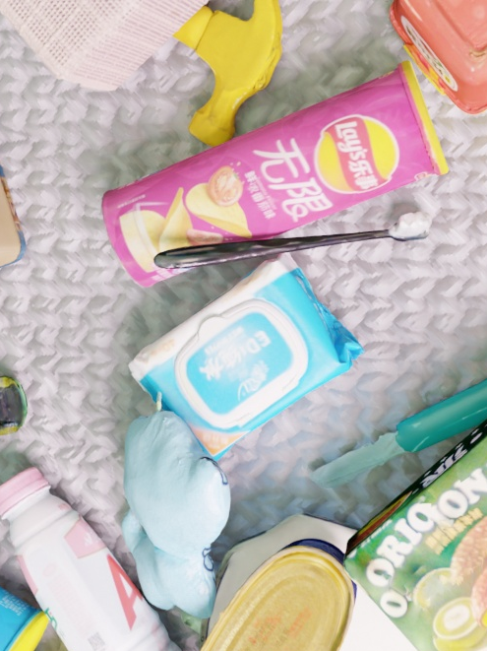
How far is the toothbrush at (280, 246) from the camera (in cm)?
56.1
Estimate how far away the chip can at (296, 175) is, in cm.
57.2
